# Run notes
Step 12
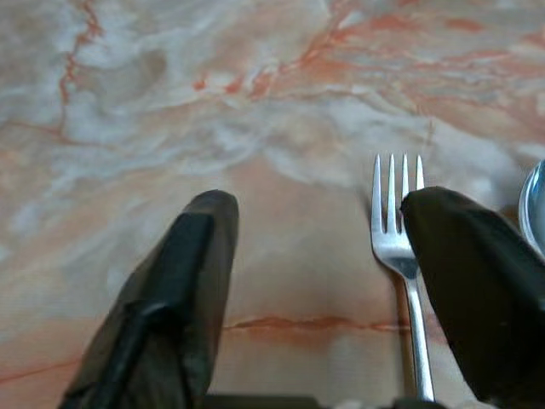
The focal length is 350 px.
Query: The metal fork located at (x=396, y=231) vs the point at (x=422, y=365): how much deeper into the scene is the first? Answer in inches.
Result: Something like 1.2 inches.
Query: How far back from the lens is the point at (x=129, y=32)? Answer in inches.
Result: The point at (x=129, y=32) sits about 10.9 inches away.
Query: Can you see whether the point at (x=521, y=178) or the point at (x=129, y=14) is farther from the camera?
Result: That's the point at (x=129, y=14).
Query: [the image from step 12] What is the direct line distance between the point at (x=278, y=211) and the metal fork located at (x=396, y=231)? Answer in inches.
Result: Around 2.0 inches.
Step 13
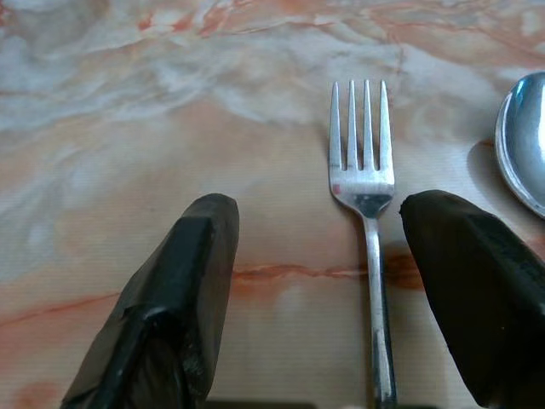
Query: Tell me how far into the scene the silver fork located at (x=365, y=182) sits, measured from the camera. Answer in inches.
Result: About 4.8 inches.
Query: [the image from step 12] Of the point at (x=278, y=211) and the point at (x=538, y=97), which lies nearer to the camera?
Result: Pretty sure it's the point at (x=278, y=211).
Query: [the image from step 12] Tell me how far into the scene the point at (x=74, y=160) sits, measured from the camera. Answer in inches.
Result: It's 7.5 inches away.
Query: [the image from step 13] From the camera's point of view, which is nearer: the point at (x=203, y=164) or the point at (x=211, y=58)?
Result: The point at (x=203, y=164) is nearer.
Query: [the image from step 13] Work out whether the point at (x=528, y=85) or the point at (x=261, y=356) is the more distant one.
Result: That's the point at (x=528, y=85).
